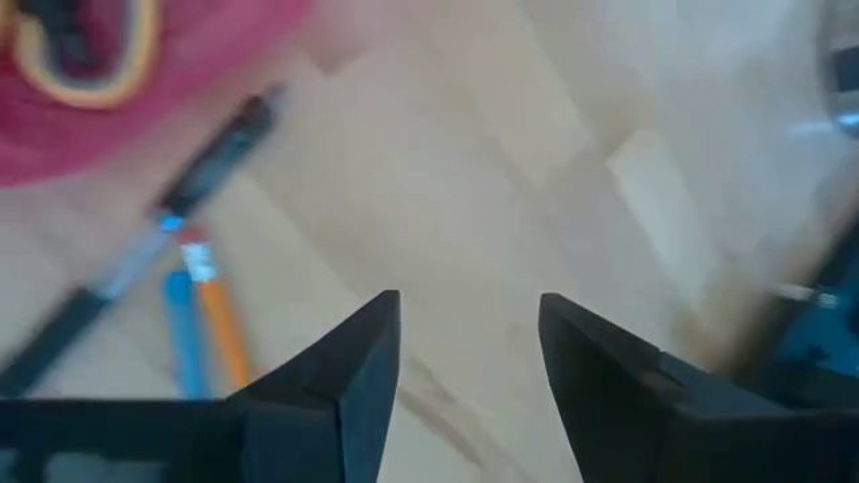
To put the orange pencil at pixel x=222, y=329 dead centre, is aiming the camera a bit more to the right the correct fix?
no

If a scanner read this picture from top to bottom, which of the blue pencil at pixel x=181, y=322 or the black pen at pixel x=203, y=176 would get scanned first?
the black pen

If the image is read out row by row starting from the top, is the blue pencil at pixel x=181, y=322 reached before the black pen at pixel x=203, y=176?
no

